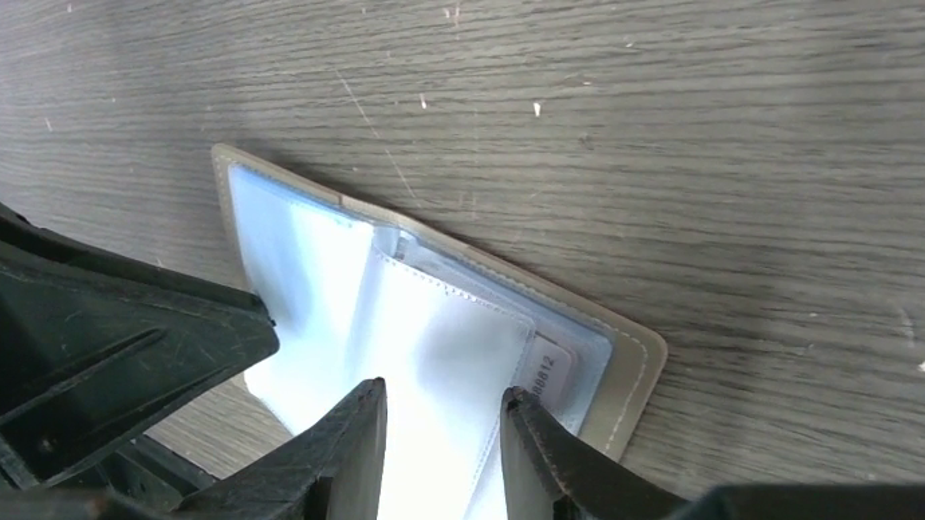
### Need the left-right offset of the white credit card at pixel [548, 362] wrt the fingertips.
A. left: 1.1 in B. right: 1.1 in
B

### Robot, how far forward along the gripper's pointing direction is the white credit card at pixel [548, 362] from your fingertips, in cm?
0.8 cm

